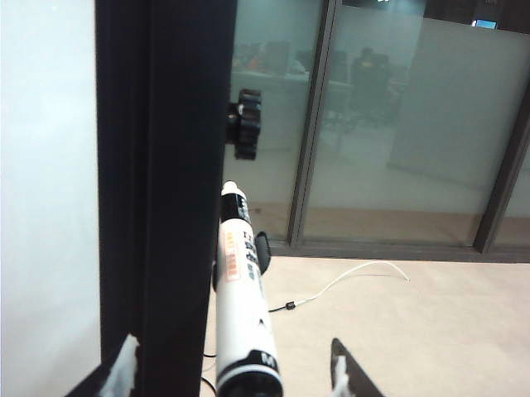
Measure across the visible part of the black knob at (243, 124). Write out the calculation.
Physical size ≈ 2.1 cm
Edge pixels: (242, 159), (245, 88)
Size in the image = √((245 − 242)² + (159 − 88)²) = 71 px
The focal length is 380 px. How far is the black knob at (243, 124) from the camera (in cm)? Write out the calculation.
Depth = focal length × physical size ÷ size in the image = 380 × 2.1 ÷ 71 = 11.2 cm
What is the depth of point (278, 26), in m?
1.48
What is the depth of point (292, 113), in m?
1.62
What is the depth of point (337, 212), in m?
1.81
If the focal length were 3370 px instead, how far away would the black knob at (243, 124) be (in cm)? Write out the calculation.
Depth = focal length × physical size ÷ size in the image = 3370 × 2.1 ÷ 71 = 99.7 cm
